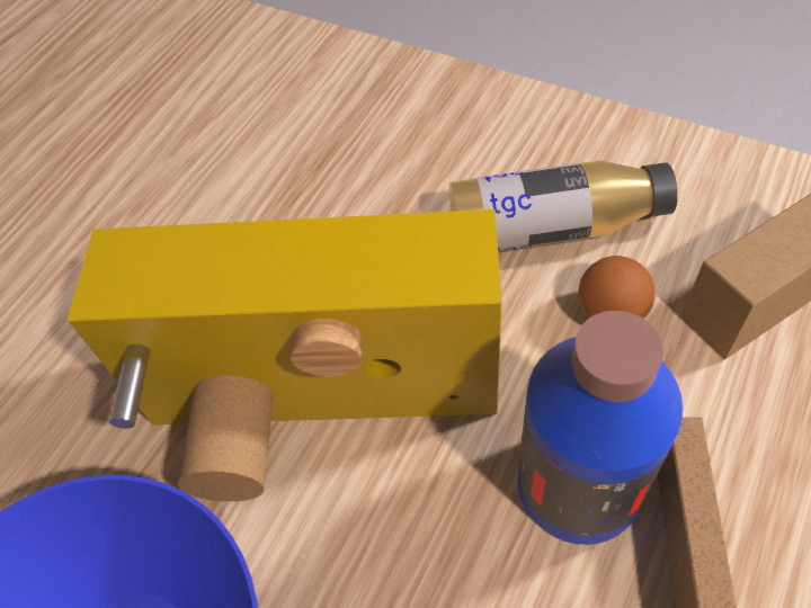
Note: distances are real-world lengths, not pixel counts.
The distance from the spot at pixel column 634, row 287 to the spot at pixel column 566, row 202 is 64 mm.
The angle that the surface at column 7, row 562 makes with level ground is 55°.
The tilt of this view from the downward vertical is 34°.
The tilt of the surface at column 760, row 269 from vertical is 90°.
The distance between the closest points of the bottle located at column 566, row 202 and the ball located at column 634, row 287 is 23 mm.
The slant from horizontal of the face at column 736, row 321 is 90°.
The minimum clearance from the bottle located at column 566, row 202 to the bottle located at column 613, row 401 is 106 mm.
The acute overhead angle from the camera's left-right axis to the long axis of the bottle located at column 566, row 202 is 7°.
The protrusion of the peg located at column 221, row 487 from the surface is 48 mm.
